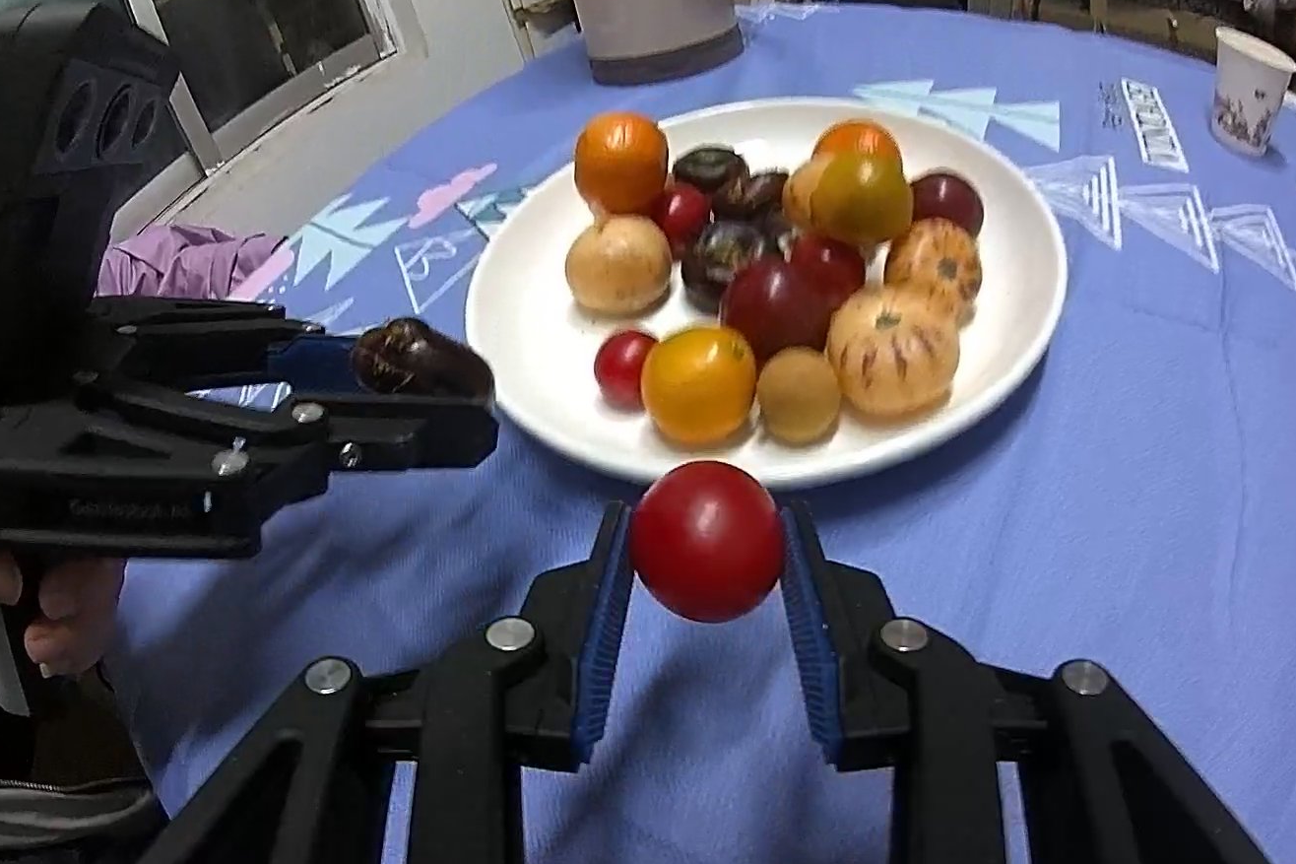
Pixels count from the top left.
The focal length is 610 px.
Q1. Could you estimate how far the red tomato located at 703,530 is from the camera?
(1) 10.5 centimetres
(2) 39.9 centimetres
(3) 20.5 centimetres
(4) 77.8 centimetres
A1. 1

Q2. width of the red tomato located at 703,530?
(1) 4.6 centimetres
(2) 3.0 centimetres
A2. 2

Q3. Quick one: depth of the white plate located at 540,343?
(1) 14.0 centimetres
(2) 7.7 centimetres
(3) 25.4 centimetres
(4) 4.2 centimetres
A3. 3

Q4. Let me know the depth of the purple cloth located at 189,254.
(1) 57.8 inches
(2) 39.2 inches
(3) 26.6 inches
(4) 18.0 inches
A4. 3

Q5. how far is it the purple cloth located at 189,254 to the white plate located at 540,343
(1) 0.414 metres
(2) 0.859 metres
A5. 2

